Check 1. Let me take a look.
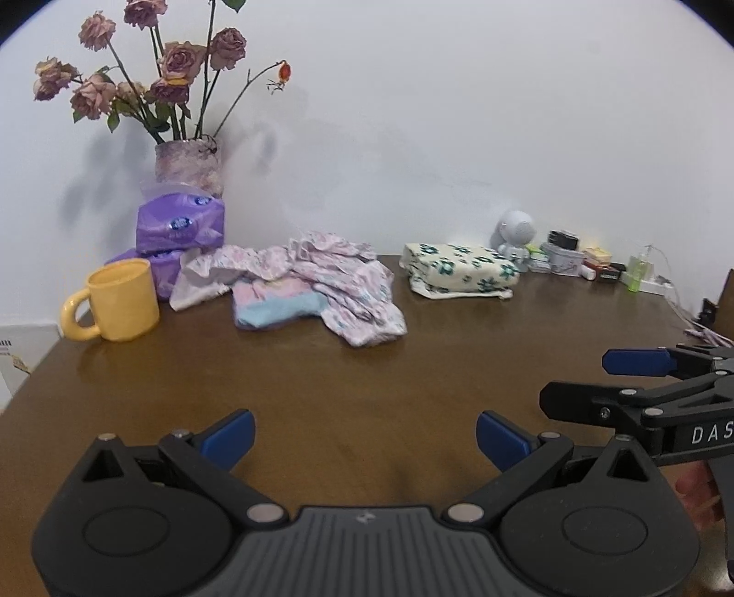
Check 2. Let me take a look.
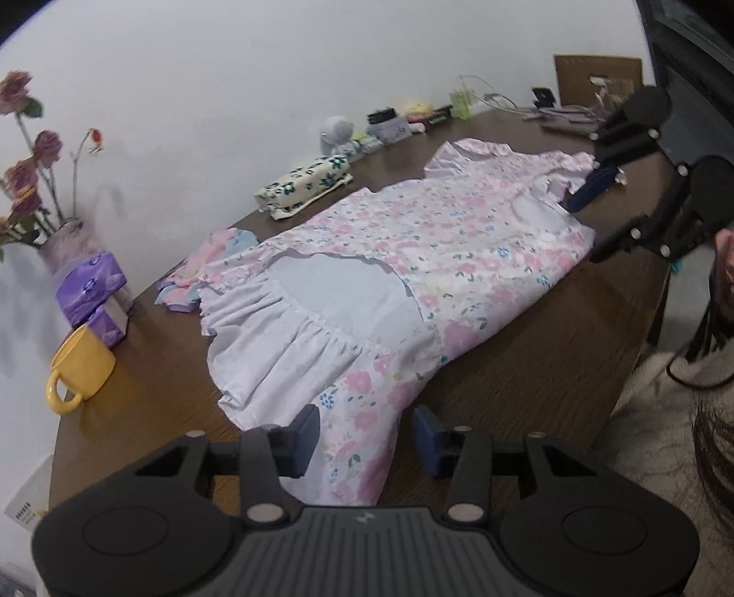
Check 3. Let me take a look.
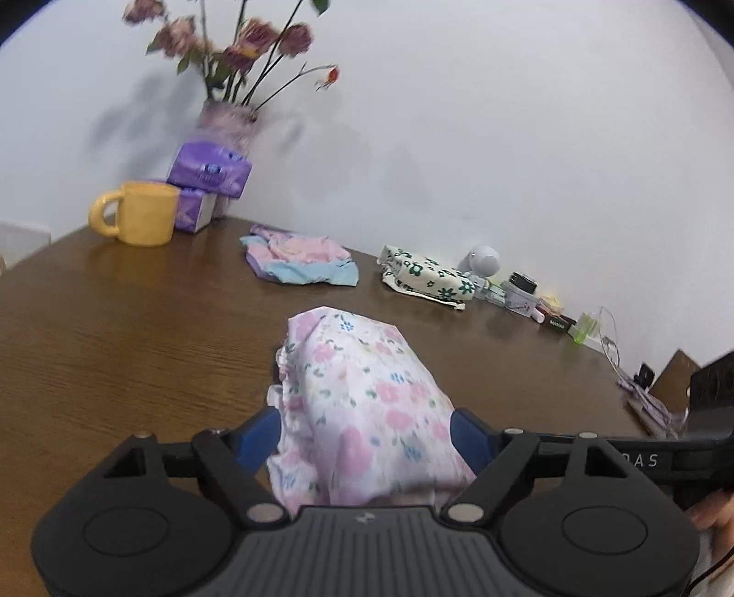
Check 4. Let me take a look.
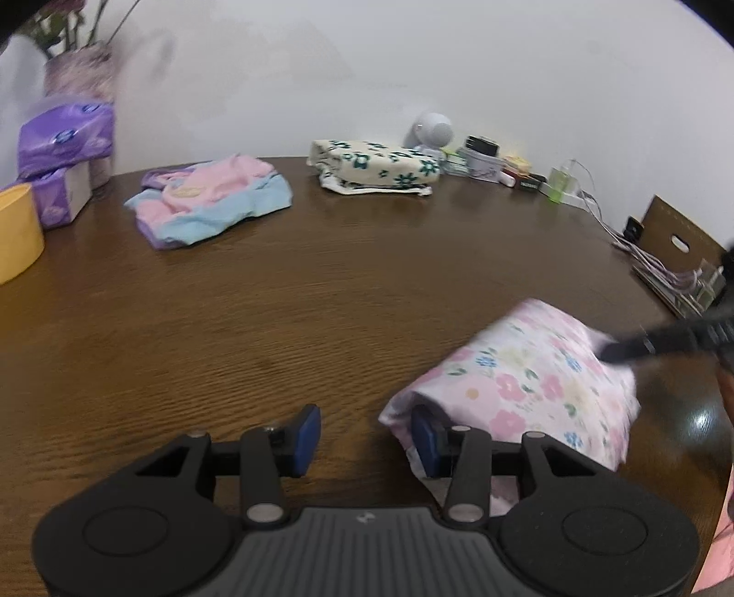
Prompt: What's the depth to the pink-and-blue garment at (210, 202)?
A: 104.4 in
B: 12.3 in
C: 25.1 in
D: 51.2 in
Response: B

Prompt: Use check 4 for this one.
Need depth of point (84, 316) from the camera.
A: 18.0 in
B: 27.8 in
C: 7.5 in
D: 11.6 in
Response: C

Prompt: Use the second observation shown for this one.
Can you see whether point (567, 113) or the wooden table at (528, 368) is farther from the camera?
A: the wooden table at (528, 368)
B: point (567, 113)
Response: B

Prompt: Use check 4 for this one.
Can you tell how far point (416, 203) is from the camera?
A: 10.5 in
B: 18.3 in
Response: B

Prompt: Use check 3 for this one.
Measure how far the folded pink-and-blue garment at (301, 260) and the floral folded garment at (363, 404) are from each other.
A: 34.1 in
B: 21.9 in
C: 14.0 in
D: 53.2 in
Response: C

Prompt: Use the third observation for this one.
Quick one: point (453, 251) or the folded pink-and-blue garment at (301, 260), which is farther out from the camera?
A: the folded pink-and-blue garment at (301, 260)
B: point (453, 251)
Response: B

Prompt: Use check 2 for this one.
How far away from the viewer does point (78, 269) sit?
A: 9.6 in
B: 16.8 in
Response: B

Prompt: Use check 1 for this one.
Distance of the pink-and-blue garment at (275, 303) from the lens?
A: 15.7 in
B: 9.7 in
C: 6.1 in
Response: A

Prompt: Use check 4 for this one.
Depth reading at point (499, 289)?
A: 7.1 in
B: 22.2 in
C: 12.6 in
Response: C

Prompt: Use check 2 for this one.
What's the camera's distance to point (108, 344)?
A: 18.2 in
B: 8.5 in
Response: A

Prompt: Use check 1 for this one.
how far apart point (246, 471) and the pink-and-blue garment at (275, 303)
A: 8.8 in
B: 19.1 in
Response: A

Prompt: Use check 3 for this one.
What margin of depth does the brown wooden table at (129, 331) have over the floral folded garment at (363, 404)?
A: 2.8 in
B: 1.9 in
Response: B

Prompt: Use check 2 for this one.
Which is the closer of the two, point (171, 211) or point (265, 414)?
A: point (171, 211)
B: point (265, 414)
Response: B

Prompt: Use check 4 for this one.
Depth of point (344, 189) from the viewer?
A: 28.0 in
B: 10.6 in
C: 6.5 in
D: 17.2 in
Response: D

